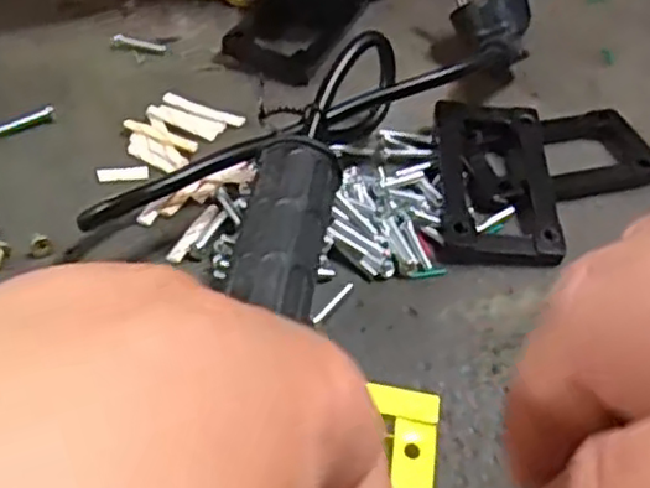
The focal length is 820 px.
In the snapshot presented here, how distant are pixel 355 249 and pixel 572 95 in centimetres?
14.5

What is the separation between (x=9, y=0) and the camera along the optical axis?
14.81 inches

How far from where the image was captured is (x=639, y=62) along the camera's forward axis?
38.5 centimetres

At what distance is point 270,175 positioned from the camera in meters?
0.254

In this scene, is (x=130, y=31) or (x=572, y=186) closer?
(x=572, y=186)

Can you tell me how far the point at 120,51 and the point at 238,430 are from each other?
303mm

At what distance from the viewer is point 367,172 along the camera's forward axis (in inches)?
12.04

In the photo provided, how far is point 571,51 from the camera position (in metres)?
0.392

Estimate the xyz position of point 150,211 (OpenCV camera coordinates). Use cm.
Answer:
(-6.1, -1.2, 28.9)

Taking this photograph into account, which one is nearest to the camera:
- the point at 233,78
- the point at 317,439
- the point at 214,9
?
the point at 317,439

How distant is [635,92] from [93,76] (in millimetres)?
236

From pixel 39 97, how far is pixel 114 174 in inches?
2.23

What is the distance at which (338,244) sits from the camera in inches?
11.01

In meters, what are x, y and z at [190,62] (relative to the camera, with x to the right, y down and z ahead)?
(-0.058, -0.077, 0.349)

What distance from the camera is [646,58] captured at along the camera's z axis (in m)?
0.386

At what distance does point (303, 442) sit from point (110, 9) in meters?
0.331

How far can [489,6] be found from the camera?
34.9 centimetres

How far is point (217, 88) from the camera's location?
1.103ft

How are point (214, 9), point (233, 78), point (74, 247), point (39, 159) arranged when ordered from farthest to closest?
point (214, 9)
point (233, 78)
point (39, 159)
point (74, 247)

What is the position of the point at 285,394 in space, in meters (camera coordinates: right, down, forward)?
(-0.004, 0.015, 0.084)

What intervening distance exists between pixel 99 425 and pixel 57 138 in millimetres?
263

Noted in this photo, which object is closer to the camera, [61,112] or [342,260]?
[342,260]
